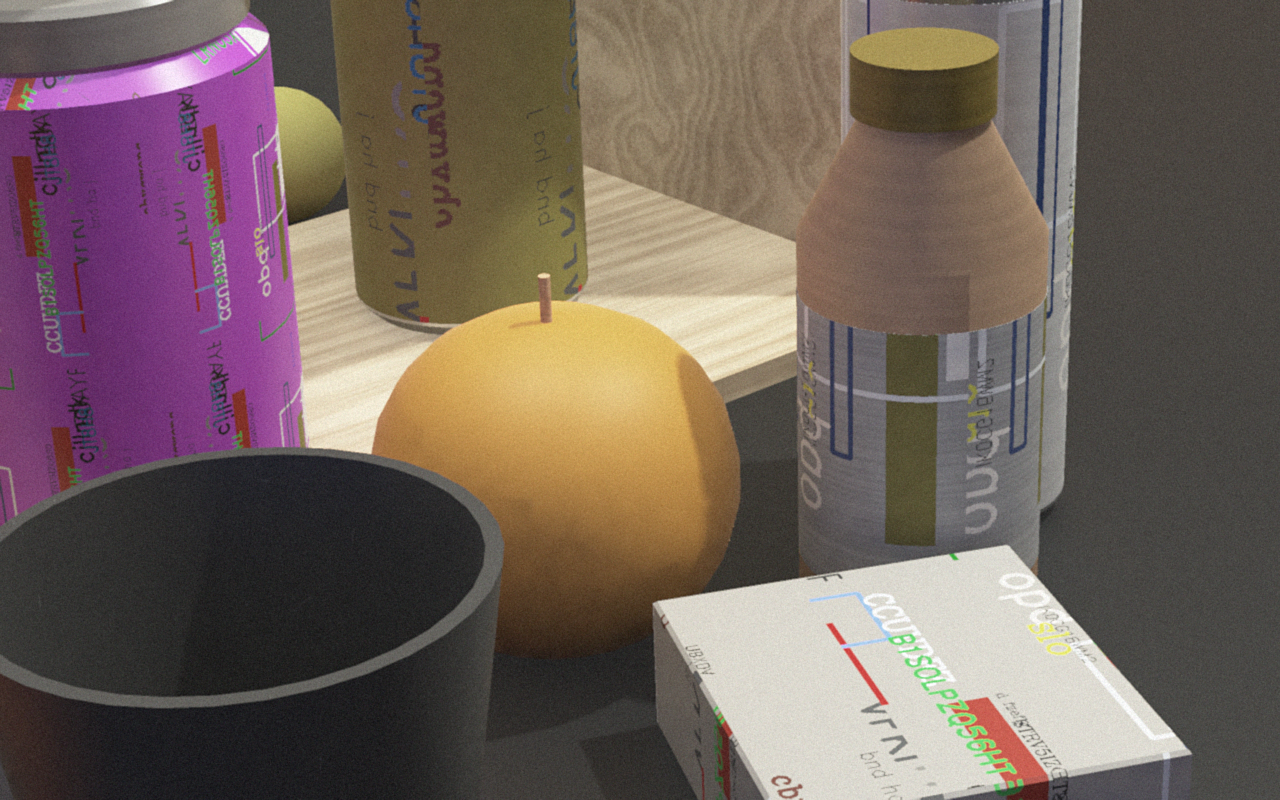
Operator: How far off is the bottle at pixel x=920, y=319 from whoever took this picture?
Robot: 0.503 metres
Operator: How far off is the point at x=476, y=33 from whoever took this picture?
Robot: 0.653 metres
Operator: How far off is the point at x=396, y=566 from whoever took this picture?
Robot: 0.431 metres
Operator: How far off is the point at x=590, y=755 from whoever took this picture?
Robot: 0.507 metres
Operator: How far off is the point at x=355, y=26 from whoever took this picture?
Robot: 0.662 metres
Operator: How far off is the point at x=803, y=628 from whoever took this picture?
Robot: 0.492 metres
